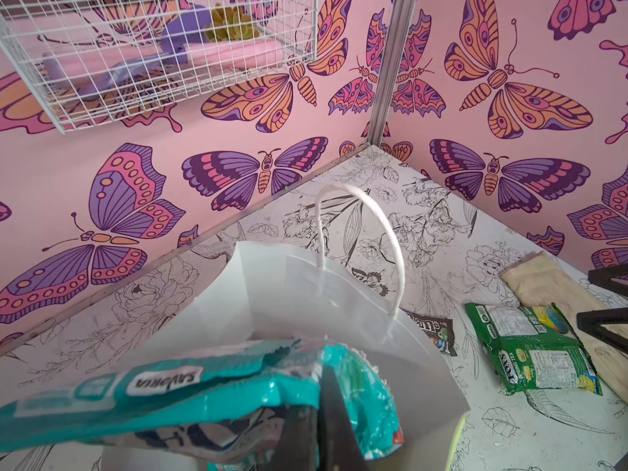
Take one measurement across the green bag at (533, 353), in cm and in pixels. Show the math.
Actual span ≈ 12.6 cm
Endpoints: (533, 307), (533, 388)
Span in pixels = 388 − 307 = 81 px
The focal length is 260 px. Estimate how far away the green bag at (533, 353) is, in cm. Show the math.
Depth = focal length × actual span / span in pixels = 260 × 12.6 / 81 = 40.4 cm
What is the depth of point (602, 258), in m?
0.558
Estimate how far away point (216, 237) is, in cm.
55.4
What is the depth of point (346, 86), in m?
0.651
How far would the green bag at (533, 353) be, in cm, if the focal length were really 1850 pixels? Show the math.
Depth = focal length × actual span / span in pixels = 1850 × 12.6 / 81 = 287.8 cm
